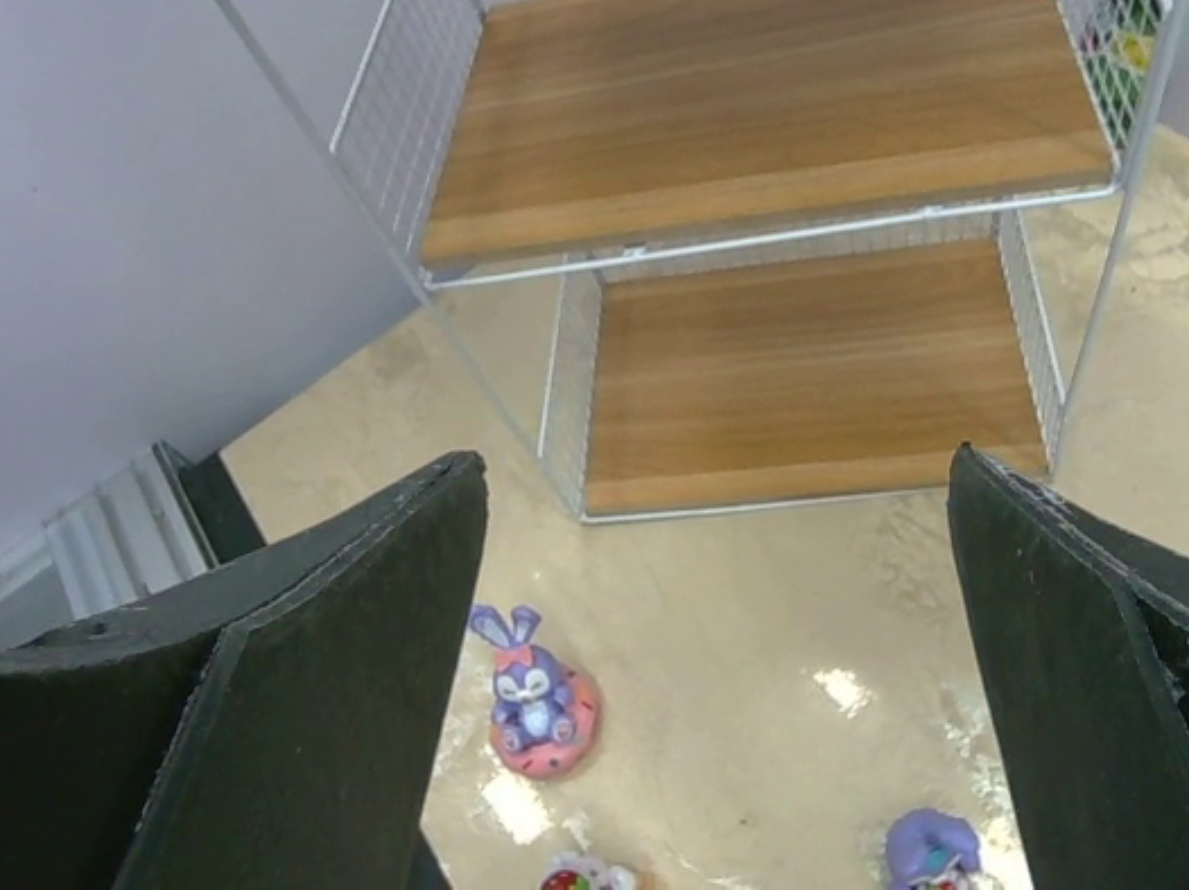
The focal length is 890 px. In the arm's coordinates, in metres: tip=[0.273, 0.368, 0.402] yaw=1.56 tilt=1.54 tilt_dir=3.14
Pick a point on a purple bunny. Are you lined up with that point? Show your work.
Purple bunny: at (530, 681)
Going straight down, the gripper lands at: (861, 856)
Gap right in the image ≈ -0.169 m
Gap up in the image ≈ 0.082 m
Image right, in the arm's axes = (cos(yaw), sin(yaw)) = (cos(1.56), sin(1.56)) = (0.011, 1.000)
Image up, in the arm's axes = (-sin(yaw), cos(yaw)) = (-1.000, 0.011)
Move = gap right · image right + gap up · image up = -0.169 · (0.011, 1.000) + 0.082 · (-1.000, 0.011) = (-0.084, -0.168) m
Goal = tip + move = (0.273, 0.368) + (-0.084, -0.168) = (0.189, 0.200) m
Length of the move = √((-0.084)² + (-0.168)²) = 0.188 m
Lined up (within 0.02 m)? 0.188 ≥ 0.02, so no
